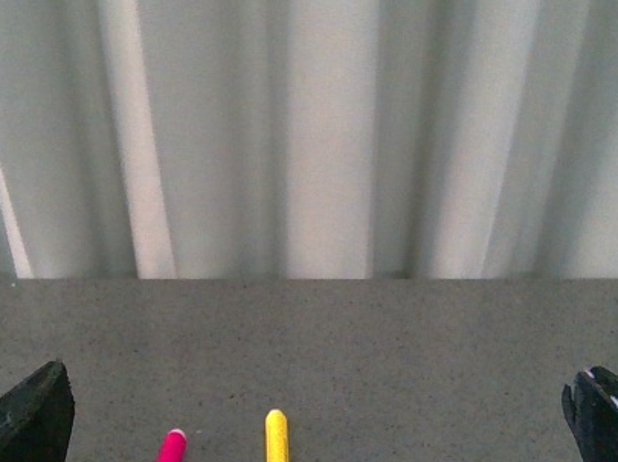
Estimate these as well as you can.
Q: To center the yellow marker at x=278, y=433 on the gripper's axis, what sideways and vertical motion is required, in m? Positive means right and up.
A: 0.002, -0.269
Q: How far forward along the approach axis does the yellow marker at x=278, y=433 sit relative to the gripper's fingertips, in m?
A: 0.238
